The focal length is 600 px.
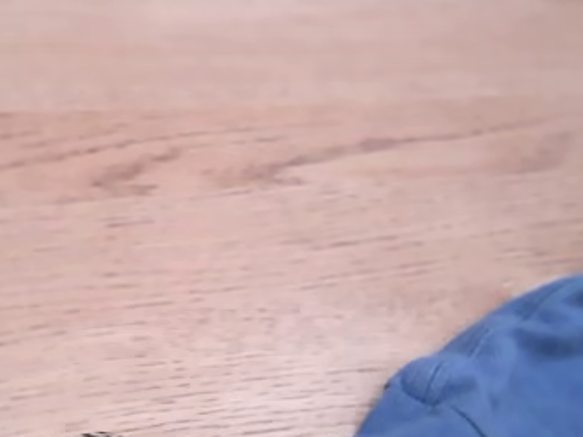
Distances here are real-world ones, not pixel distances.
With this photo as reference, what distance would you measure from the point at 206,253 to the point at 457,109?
20.1 cm

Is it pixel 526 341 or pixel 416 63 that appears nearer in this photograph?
pixel 526 341

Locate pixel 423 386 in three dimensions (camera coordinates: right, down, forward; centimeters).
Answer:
(4.5, 5.8, 21.4)

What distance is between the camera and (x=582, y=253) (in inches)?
12.10

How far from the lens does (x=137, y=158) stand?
310mm

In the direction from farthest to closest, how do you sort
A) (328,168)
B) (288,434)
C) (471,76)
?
(471,76), (328,168), (288,434)

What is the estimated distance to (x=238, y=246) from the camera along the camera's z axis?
0.273 meters

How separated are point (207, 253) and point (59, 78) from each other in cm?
16.7

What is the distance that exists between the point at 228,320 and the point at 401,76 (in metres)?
0.236

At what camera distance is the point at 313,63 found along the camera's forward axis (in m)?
0.411

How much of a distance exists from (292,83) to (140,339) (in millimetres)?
216

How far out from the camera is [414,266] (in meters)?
0.282

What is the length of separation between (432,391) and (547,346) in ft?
0.203

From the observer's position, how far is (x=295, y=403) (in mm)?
217

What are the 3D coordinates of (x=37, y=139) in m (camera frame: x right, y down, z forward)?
(-0.134, -0.043, 0.308)

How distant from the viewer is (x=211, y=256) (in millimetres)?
265

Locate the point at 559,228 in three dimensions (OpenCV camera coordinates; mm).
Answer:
(129, 6, 319)

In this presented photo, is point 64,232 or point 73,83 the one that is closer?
point 64,232

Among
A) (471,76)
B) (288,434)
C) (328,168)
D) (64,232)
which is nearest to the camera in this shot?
(288,434)

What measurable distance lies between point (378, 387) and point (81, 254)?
13.5 centimetres

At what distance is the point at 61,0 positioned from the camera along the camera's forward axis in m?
0.430

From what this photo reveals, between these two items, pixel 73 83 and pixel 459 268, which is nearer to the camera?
pixel 459 268

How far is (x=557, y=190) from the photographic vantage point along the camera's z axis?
13.51 inches
